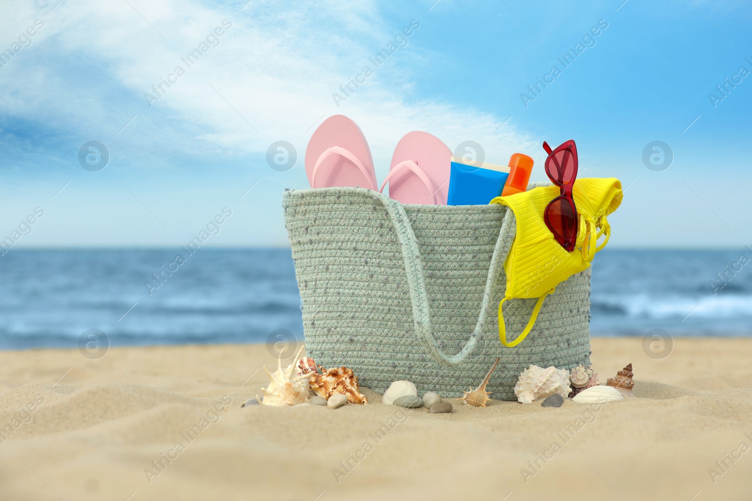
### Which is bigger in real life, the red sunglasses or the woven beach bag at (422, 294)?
woven beach bag

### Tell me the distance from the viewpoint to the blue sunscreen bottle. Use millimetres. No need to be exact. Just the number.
970

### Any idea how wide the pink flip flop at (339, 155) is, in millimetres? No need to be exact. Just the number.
91

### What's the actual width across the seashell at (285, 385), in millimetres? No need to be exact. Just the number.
66

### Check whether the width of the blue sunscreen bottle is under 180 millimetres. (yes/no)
yes

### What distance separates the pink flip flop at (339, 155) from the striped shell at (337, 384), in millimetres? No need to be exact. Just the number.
309

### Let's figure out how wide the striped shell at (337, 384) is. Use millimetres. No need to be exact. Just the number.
46

